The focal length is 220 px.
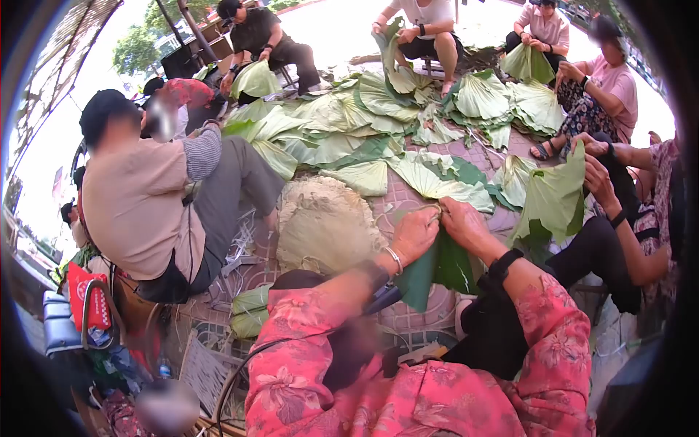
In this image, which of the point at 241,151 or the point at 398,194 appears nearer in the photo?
the point at 241,151

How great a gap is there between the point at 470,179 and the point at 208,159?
0.959 meters

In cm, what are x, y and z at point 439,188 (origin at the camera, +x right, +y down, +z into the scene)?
(38.8, -8.6, 85.5)

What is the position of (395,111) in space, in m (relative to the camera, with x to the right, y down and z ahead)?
(0.250, -0.474, 0.994)

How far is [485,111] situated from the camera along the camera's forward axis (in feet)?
2.957

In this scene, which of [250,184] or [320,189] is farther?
[320,189]

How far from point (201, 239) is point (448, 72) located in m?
1.425

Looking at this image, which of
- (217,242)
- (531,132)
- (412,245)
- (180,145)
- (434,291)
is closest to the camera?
(412,245)

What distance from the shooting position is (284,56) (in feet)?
4.115

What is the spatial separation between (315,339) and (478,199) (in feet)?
2.626

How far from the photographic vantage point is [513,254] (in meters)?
0.280

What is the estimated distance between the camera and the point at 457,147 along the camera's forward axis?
0.938 metres

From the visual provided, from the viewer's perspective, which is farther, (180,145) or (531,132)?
(531,132)

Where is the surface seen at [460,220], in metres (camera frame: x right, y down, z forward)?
(0.202, 0.018, 0.352)

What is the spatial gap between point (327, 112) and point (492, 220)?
3.023ft

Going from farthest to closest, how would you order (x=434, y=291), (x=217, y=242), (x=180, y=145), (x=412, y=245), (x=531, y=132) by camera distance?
(x=531, y=132) → (x=434, y=291) → (x=217, y=242) → (x=180, y=145) → (x=412, y=245)

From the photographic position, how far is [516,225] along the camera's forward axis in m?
0.588

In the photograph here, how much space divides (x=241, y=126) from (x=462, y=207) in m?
0.841

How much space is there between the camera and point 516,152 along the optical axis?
2.708 ft

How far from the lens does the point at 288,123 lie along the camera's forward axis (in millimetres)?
916

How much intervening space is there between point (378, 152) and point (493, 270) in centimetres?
78.6

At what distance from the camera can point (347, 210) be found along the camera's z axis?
32.58 inches

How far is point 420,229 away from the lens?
35.4cm
